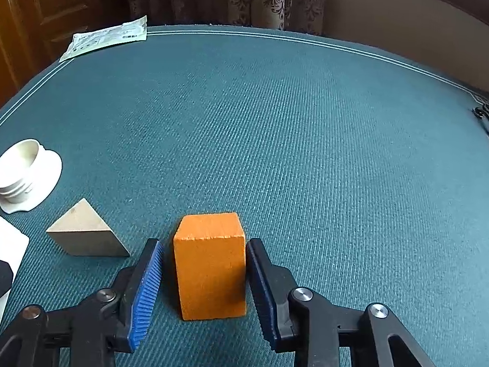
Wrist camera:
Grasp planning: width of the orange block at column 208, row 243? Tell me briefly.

The breadth of the orange block at column 208, row 243 is about 29 mm.

